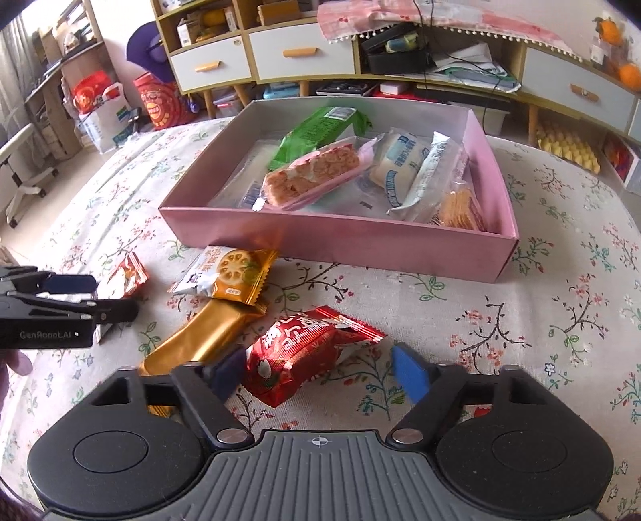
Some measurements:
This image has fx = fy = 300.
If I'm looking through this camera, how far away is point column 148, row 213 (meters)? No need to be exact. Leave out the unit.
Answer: 0.28
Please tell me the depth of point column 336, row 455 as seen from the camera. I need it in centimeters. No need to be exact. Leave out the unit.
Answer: 5
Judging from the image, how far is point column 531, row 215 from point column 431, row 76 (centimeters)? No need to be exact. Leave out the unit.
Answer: 80
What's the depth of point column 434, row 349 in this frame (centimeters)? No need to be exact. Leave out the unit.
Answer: 16
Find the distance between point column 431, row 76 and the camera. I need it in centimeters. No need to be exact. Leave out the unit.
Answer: 75
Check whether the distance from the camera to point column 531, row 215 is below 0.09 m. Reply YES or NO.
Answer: NO
